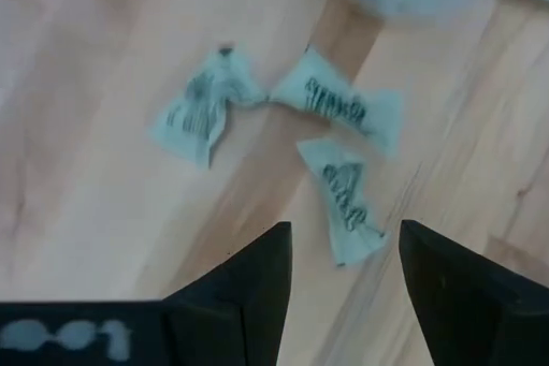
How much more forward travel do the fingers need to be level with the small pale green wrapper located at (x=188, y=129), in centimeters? roughly 4.7cm
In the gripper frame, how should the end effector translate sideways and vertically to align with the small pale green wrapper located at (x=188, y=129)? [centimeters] left by 6.5cm / up by 2.4cm
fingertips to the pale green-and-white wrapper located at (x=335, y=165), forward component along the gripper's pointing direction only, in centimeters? roughly 4.5cm
